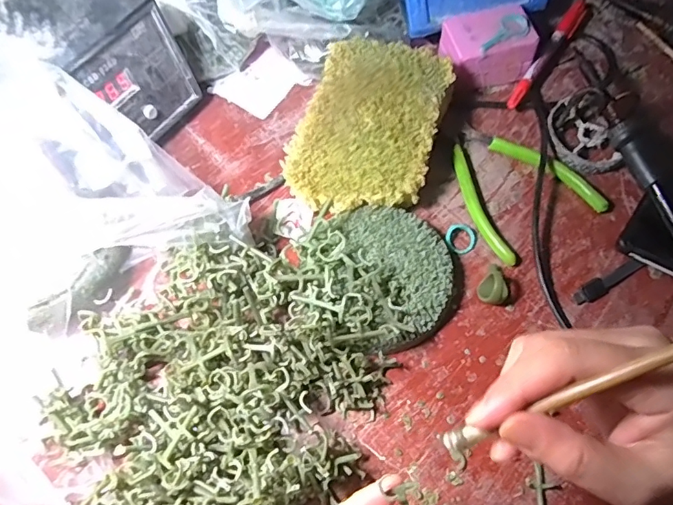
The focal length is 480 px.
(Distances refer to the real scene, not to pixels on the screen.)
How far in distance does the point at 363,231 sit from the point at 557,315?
0.149m

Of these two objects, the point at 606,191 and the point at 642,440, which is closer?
the point at 642,440

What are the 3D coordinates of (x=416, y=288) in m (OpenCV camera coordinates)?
(0.055, 0.025, 0.318)

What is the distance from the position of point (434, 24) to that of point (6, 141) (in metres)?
0.314

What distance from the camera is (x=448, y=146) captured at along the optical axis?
1.271ft

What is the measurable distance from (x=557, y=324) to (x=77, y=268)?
320 millimetres

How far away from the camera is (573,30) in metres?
0.437

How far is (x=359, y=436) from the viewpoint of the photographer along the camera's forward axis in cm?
29.7

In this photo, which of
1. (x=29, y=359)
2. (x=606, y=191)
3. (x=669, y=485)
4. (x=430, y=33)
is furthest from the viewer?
(x=430, y=33)

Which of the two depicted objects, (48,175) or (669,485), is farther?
(48,175)

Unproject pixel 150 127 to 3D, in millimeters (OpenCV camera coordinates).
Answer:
(-133, -88, 392)

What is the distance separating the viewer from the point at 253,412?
0.279m

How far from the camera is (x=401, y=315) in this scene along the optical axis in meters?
0.311

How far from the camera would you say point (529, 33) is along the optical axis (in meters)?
0.397

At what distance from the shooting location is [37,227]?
0.325 metres

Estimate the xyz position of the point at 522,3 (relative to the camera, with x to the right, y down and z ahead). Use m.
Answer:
(0.157, -0.204, 0.421)

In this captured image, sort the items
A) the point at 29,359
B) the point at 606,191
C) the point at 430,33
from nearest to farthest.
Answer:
1. the point at 29,359
2. the point at 606,191
3. the point at 430,33

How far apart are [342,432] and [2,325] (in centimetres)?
21.8

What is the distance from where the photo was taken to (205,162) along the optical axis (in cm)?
40.3

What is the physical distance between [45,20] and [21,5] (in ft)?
0.080

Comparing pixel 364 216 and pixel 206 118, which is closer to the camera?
pixel 364 216

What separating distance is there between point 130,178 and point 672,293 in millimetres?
383

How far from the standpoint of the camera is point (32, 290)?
0.322 m
